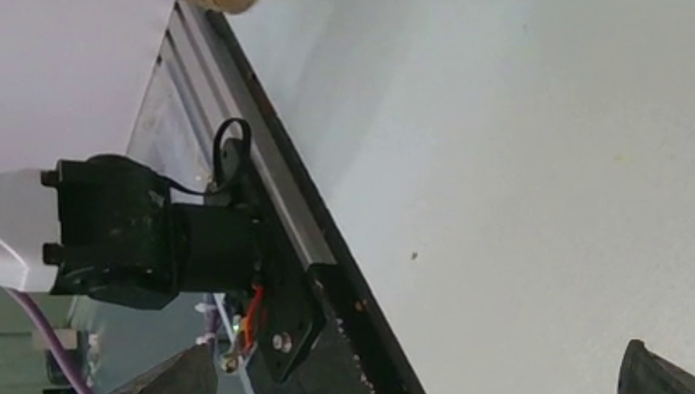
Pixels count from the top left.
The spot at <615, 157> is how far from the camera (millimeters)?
About 303 mm

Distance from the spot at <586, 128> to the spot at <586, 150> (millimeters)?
About 10 mm

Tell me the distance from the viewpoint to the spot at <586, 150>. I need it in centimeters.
About 31.7 cm

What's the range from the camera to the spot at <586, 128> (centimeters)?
About 31.8 cm

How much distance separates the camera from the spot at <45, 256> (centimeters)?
About 43.8 cm

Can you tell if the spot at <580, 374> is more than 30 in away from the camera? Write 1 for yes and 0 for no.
0

